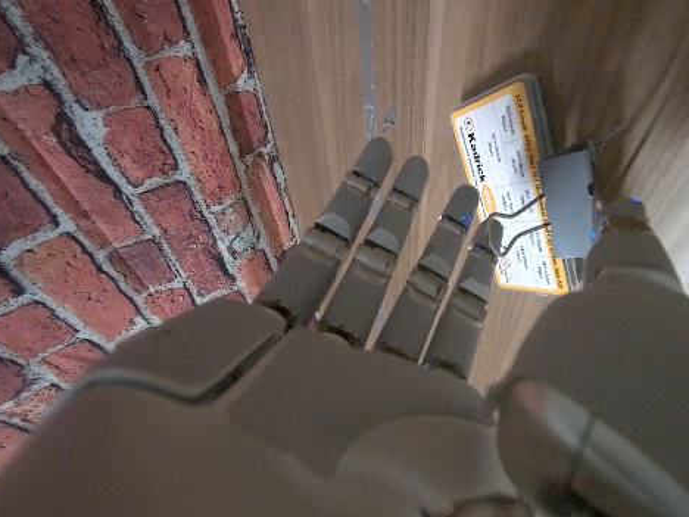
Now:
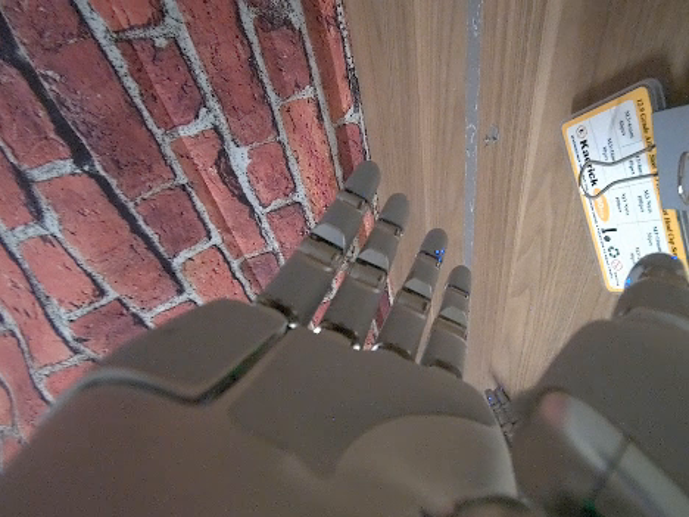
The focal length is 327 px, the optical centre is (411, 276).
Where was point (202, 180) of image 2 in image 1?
[34, 151]
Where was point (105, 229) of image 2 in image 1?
out of view
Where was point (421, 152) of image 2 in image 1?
[323, 131]
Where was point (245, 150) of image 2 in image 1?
[98, 116]
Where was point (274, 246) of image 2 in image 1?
[154, 233]
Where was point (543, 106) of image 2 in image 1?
[436, 92]
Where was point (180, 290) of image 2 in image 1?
[17, 291]
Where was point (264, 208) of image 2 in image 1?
[135, 188]
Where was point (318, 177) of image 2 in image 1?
[207, 152]
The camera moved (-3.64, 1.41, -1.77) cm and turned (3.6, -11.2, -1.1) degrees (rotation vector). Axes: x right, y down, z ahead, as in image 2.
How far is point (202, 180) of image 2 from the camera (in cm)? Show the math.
Match in image 1: (34, 151)
Lens distortion: small, but non-square pixels can throw off triangulation
Depth by eye: about 42.6 cm
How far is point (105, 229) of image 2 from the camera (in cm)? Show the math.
Match in image 1: out of view, so can't triangulate
Depth by eye: about 37.8 cm
